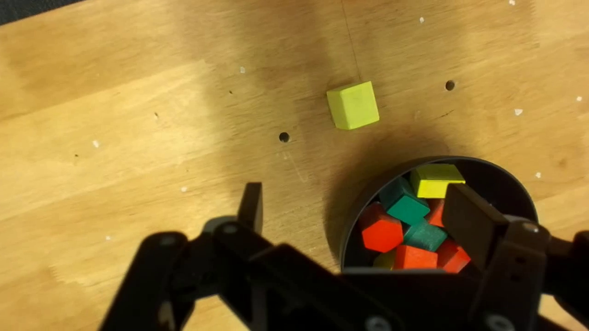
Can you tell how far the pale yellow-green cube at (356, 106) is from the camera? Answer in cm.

approximately 27.5 cm

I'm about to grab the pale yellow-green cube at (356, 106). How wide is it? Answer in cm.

approximately 4.0 cm

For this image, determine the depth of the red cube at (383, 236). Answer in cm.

approximately 29.5 cm

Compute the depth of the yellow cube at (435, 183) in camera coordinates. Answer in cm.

approximately 28.1 cm

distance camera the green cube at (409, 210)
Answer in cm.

approximately 29.1 cm

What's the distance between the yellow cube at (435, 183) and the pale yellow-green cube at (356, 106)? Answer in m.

approximately 0.092 m

